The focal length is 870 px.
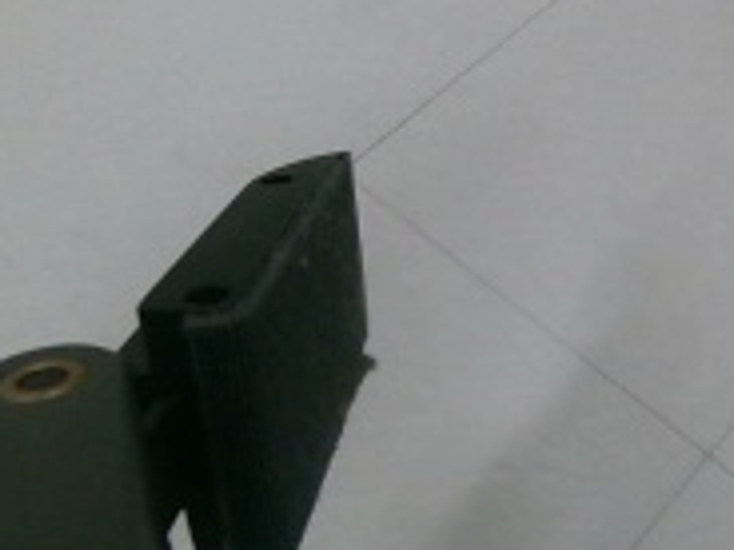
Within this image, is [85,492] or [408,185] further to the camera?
[408,185]

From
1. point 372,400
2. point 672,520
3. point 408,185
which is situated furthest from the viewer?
point 408,185

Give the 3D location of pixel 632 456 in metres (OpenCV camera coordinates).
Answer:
(0.045, 0.031, 0.141)

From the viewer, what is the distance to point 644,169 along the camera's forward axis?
0.561ft

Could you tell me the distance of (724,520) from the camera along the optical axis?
0.132 metres

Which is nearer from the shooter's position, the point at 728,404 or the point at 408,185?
the point at 728,404

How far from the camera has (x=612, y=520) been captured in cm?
13.6

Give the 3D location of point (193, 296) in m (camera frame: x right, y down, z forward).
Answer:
(-0.015, 0.002, 0.085)

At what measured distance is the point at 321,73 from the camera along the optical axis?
19.9 centimetres

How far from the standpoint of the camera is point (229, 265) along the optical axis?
0.088 meters

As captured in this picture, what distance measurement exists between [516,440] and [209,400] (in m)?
0.078

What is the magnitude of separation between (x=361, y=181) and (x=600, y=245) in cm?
5.1

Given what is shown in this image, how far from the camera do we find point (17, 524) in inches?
2.67

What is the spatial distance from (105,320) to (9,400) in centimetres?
9.5

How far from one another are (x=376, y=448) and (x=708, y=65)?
0.359ft

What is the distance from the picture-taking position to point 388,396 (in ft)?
0.511

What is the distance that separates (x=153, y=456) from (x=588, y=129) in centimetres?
12.7

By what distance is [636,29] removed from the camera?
0.190 metres

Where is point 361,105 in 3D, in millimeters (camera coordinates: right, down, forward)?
(0, -37, 193)

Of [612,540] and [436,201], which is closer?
[612,540]

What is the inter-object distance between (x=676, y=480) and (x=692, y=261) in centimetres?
4.4

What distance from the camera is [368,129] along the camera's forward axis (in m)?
0.189

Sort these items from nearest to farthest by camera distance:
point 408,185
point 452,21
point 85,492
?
point 85,492, point 408,185, point 452,21
